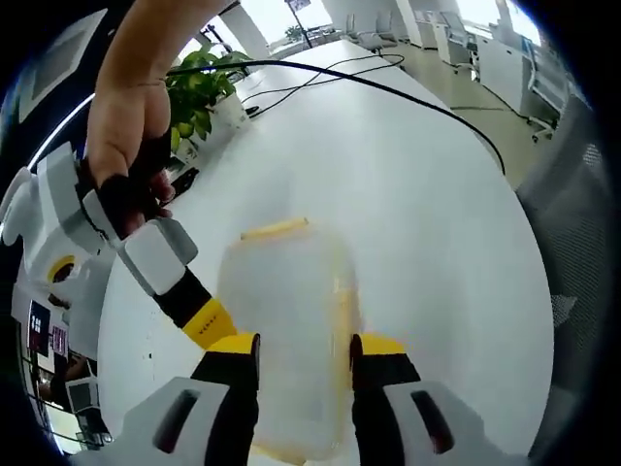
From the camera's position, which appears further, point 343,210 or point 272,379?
point 343,210

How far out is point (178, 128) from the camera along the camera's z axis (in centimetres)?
36.0

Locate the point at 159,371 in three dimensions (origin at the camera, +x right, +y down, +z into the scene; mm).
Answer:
(-256, 226, 232)

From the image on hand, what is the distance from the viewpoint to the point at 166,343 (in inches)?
9.94

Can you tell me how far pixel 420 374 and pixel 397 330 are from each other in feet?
0.155

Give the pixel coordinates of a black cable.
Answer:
(387, 88)

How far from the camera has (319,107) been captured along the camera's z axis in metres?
0.390

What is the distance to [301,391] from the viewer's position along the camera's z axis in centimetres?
15.6

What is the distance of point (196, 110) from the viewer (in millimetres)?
378

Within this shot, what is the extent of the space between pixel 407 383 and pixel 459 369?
128mm

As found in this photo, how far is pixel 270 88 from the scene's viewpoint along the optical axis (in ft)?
2.127

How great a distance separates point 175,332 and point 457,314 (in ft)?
1.218

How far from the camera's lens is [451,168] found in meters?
0.198

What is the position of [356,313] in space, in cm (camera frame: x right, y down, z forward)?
(4.5, 6.6, 17.6)

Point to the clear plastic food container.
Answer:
[286, 320]

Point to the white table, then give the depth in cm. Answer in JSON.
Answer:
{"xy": [417, 214], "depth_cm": 19.3}

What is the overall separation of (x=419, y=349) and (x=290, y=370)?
121mm

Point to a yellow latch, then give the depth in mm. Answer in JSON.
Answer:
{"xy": [275, 229], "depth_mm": 262}

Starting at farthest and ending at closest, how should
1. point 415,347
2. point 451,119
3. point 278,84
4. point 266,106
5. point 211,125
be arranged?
point 278,84, point 266,106, point 211,125, point 451,119, point 415,347

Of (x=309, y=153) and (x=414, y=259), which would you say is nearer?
(x=414, y=259)

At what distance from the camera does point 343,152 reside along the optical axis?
0.926 ft

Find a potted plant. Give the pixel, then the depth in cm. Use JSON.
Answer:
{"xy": [199, 92], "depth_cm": 35.1}
